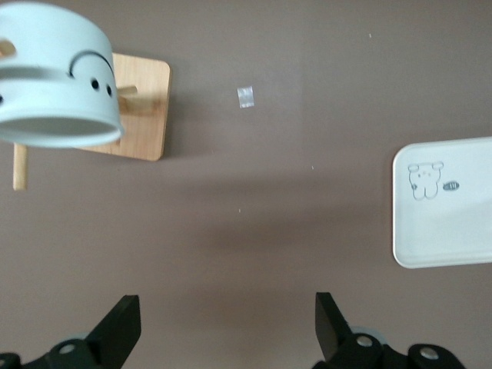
Question: From the wrist camera view, is the white smiley cup on the gripper's left side? Write 1 for yes and 0 for no.
Answer: 1

Question: Lining up with the small pale scrap at pixel (244, 92) — what's the left/right and up/down move for the gripper? Measure in inches. Roughly is fine.
Answer: Right by 0 inches / up by 7 inches.

Question: Looking at this wrist-camera photo, should the end effector go up or down to be pointed right at the white smiley cup?
Answer: Up.

